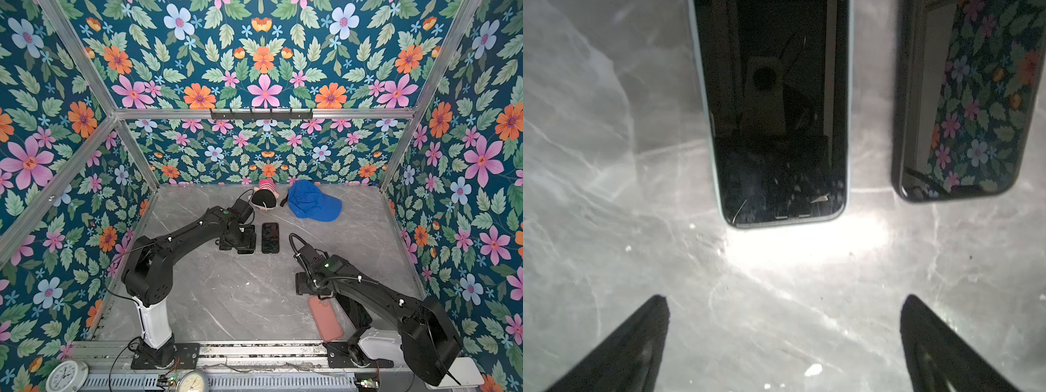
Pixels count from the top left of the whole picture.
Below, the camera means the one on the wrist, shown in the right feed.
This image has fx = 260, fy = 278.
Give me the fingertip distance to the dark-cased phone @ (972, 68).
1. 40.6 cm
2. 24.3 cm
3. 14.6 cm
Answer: 3. 14.6 cm
